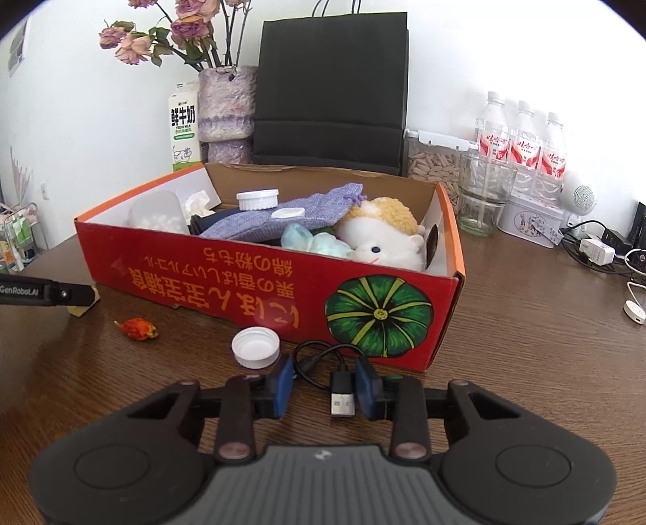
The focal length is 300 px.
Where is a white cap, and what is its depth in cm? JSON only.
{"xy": [255, 346], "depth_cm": 18.2}
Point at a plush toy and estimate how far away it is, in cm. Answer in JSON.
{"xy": [384, 238], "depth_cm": 22.8}
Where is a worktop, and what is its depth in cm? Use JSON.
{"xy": [525, 343], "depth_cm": 20.0}
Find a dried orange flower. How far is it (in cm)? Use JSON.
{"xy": [137, 329], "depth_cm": 18.5}
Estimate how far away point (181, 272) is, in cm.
19.0
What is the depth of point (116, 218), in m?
0.255
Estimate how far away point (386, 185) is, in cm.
33.5
